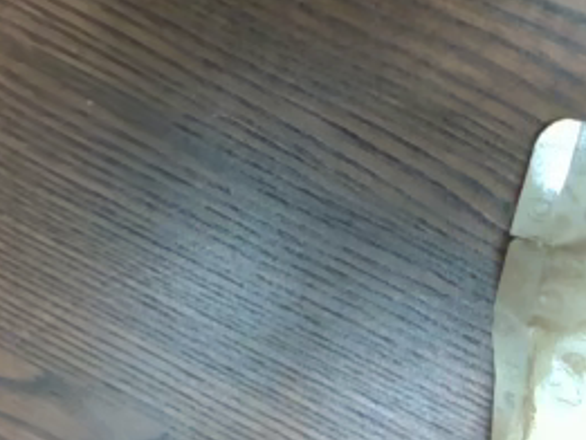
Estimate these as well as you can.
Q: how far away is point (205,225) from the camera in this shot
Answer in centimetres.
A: Depth: 18.3 cm.
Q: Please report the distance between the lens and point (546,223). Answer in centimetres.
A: That's 16.3 cm.
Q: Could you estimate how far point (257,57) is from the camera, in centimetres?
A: Its depth is about 16.2 cm.
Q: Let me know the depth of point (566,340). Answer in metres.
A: It's about 0.174 m away.
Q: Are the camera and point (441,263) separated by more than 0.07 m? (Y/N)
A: Y
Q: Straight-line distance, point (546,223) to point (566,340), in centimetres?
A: That's roughly 3.1 cm.
